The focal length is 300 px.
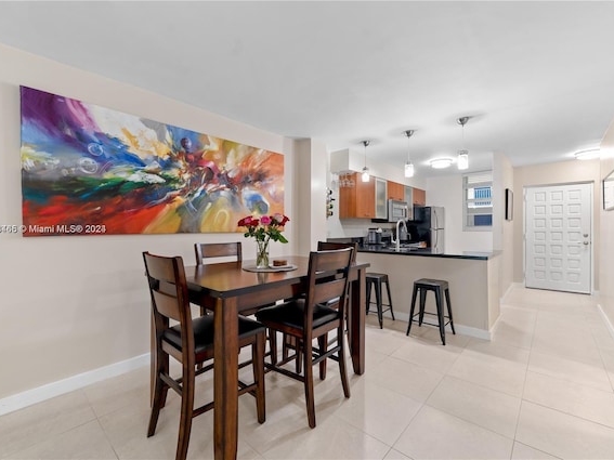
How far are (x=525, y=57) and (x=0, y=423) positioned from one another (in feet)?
13.4

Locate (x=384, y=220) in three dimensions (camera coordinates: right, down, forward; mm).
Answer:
(1455, -180, 5473)

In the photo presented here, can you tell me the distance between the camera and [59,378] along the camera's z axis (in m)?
2.15

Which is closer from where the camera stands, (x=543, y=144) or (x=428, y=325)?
(x=428, y=325)

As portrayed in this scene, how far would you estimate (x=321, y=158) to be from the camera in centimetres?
401

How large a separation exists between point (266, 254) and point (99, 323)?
1.43 metres

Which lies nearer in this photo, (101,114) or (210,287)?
(210,287)

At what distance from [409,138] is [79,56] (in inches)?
133

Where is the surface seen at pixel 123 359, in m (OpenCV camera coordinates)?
(-1.48, 1.06, 2.45)

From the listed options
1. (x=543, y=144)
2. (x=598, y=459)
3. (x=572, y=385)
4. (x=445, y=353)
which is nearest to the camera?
(x=598, y=459)

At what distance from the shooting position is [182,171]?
108 inches

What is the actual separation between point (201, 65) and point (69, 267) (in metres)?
1.75

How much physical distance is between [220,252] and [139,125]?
1.24m

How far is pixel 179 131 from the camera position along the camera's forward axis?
2727mm

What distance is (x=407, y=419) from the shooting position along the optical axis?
1811 millimetres

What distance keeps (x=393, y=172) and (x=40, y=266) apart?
16.7ft

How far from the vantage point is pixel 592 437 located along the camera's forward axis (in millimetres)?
1620

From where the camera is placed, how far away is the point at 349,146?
4.30 meters

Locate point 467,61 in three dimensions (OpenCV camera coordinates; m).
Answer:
(1.11, -1.17, 2.03)

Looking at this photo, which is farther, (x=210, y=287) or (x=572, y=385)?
(x=572, y=385)

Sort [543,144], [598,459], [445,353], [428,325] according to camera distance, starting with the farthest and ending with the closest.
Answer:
[543,144]
[428,325]
[445,353]
[598,459]

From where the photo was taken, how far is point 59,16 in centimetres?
170

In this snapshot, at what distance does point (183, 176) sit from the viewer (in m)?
2.75
